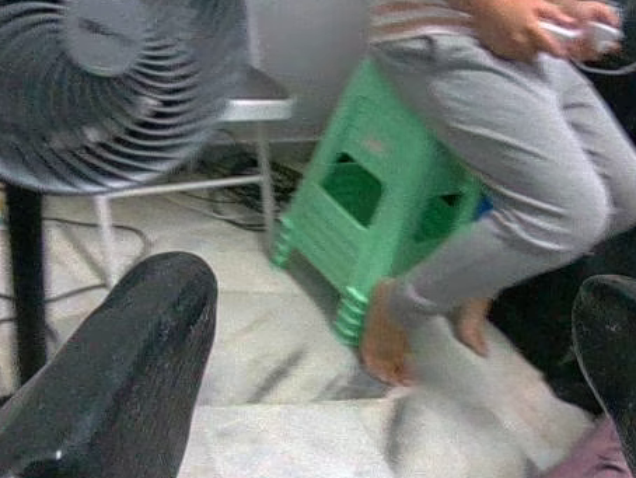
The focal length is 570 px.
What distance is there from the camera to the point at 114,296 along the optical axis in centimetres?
8.4

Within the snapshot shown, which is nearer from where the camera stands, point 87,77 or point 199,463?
point 87,77

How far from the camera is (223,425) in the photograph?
0.981 m

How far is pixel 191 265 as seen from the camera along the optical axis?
0.094 metres

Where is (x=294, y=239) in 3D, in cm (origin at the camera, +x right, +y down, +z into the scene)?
(-5.0, 0.1, 128.5)

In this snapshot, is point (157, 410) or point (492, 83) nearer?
point (157, 410)

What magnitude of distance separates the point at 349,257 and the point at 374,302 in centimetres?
11.4

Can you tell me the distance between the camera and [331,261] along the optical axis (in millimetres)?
1208

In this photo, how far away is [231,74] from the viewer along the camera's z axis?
0.509 metres

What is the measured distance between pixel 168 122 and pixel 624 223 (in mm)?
841

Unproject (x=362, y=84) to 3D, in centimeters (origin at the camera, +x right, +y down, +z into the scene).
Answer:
(8.7, -29.9, 111.7)

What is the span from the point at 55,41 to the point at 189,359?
0.395 m

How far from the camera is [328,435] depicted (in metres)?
1.016

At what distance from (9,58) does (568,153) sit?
73.9cm

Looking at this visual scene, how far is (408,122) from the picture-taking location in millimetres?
1045

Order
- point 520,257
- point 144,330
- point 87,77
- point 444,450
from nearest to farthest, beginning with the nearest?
point 144,330 < point 87,77 < point 520,257 < point 444,450

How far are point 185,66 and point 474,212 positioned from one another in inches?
32.65

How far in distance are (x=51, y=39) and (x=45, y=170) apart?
0.313 ft

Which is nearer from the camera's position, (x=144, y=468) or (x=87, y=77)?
(x=144, y=468)

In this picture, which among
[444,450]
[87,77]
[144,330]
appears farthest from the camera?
[444,450]

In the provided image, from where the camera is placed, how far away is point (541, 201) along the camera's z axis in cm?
84.7

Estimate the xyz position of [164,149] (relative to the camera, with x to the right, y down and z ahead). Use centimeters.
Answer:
(-13.2, -7.7, 50.6)

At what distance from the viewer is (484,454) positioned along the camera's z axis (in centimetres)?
105.8
